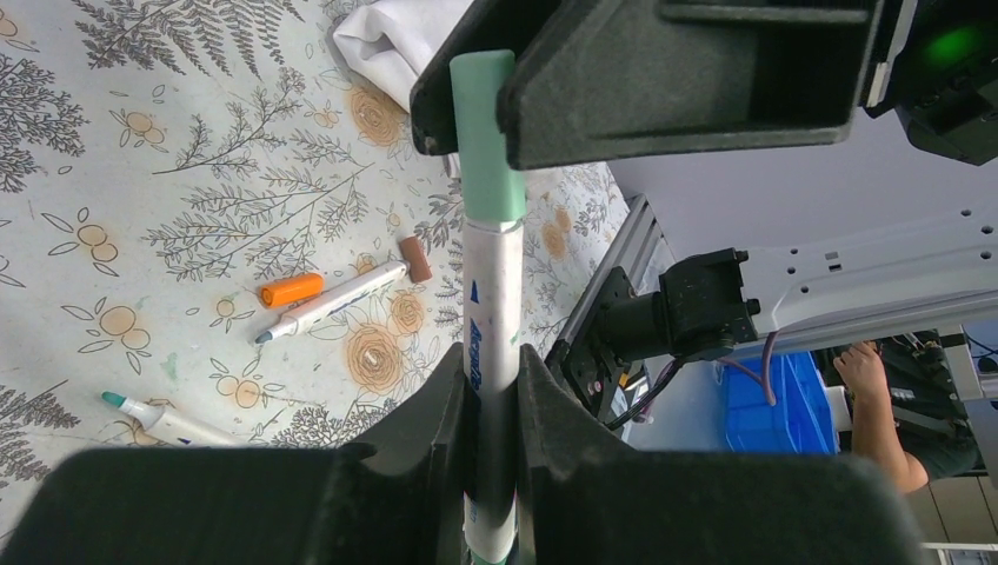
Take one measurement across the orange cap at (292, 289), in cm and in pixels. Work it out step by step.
True size ≈ 3.2 cm
Edges: (260, 298), (323, 282)
Size in pixels = √((323 - 260)² + (298 - 282)²) = 65 px
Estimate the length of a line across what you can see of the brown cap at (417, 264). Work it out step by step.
True size ≈ 3.2 cm
Edges: (407, 237), (423, 281)
Size in pixels = √((423 - 407)² + (281 - 237)²) = 47 px
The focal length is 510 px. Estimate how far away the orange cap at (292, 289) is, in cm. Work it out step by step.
Distance from the camera = focal length · true size / size in pixels = 510 · 3.2 / 65 = 25.1 cm
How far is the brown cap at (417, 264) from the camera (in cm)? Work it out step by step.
Distance from the camera = focal length · true size / size in pixels = 510 · 3.2 / 47 = 34.7 cm
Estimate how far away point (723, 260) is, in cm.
43.3
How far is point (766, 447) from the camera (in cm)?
70.3
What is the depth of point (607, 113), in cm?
8.4
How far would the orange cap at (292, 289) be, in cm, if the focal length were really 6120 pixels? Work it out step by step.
Distance from the camera = focal length · true size / size in pixels = 6120 · 3.2 / 65 = 301.3 cm
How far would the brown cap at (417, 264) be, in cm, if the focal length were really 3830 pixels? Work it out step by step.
Distance from the camera = focal length · true size / size in pixels = 3830 · 3.2 / 47 = 260.8 cm
